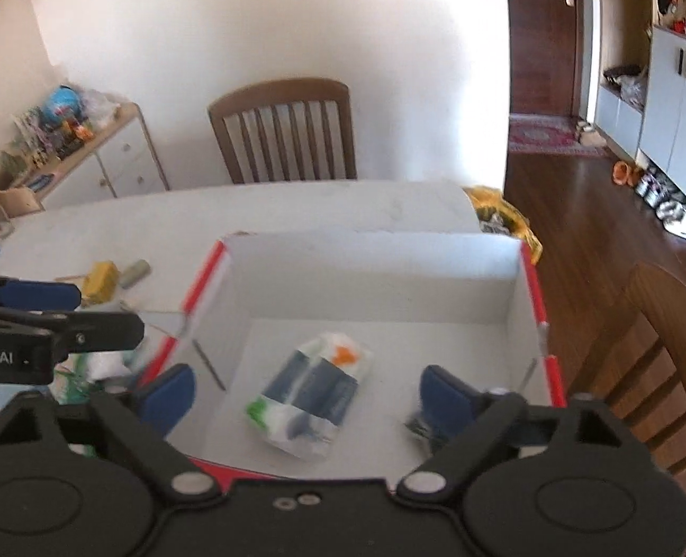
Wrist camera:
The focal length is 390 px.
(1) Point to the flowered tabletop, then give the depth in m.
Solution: The camera can't see the flowered tabletop from here.
